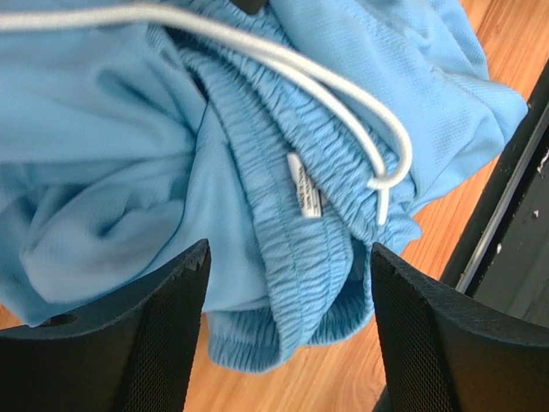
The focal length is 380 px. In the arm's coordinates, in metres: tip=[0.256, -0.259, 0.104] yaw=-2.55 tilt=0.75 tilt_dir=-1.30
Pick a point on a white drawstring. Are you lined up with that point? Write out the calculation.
White drawstring: at (276, 56)
Spot straight below the gripper: (271, 232)
Gap right in the image ≈ 0.003 m
Gap up in the image ≈ 0.079 m
Image right, in the arm's axes = (cos(yaw), sin(yaw)) = (cos(-2.55), sin(-2.55)) = (-0.830, -0.558)
Image up, in the arm's axes = (-sin(yaw), cos(yaw)) = (0.558, -0.830)
Move = gap right × image right + gap up × image up = 0.003 × (-0.830, -0.558) + 0.079 × (0.558, -0.830) = (0.042, -0.067) m
Goal = tip + move = (0.256, -0.259) + (0.042, -0.067) = (0.298, -0.326) m
Distance to move = √(0.042² + (-0.067)²) = 0.079 m
Lined up (within 0.02 m)? 0.079 ≥ 0.02, so no
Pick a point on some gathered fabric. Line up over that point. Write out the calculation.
Gathered fabric: at (112, 134)
Spot straight below the gripper: (271, 232)
Gap right in the image ≈ -0.065 m
Gap up in the image ≈ 0.045 m
Image right, in the arm's axes = (cos(yaw), sin(yaw)) = (cos(-2.55), sin(-2.55)) = (-0.830, -0.558)
Image up, in the arm's axes = (-sin(yaw), cos(yaw)) = (0.558, -0.830)
Move = gap right × image right + gap up × image up = -0.065 × (-0.830, -0.558) + 0.045 × (0.558, -0.830) = (0.079, -0.001) m
Goal = tip + move = (0.256, -0.259) + (0.079, -0.001) = (0.335, -0.260) m
Distance to move = √(0.079² + (-0.001)²) = 0.079 m
Lined up already (within 0.02 m)? 0.079 ≥ 0.02, so no
